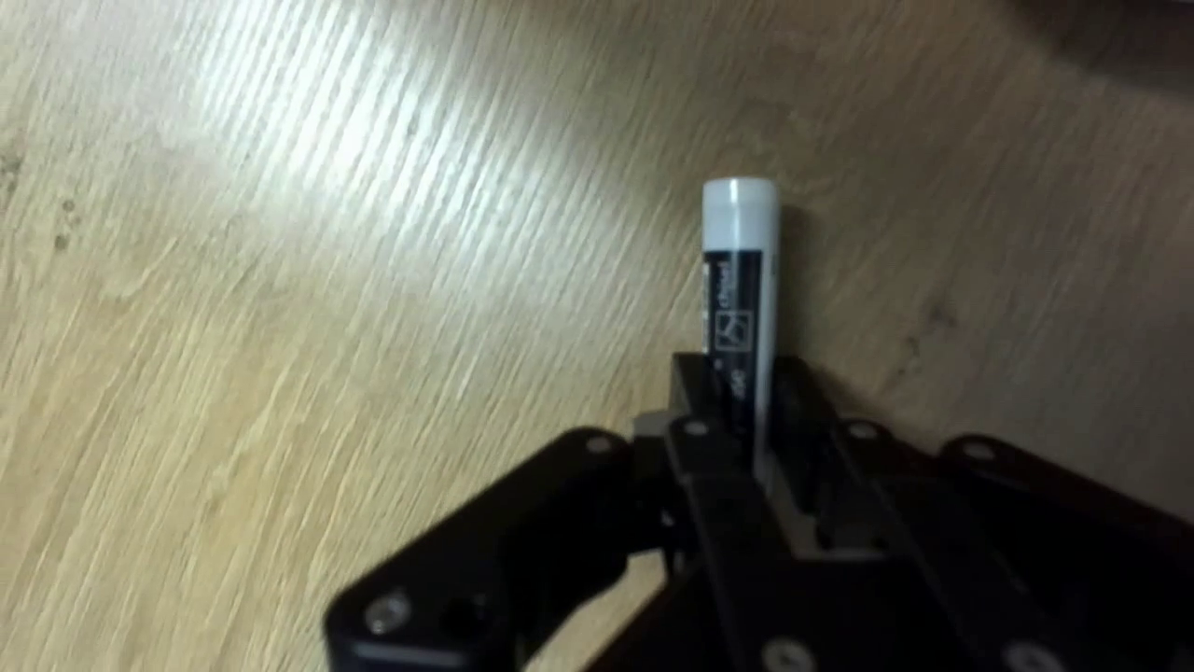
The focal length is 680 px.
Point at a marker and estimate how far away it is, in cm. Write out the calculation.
Position in the image: (740, 211)
Opposite edges: (741, 177), (741, 436)
Span in the image = 436 − 177 = 259 px
Actual span ≈ 6.0 cm
Distance from the camera = focal length × actual span / span in the image = 680 × 6.0 / 259 = 15.8 cm
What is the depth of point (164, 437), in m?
0.218
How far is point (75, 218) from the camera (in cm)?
21.6
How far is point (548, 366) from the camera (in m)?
0.200
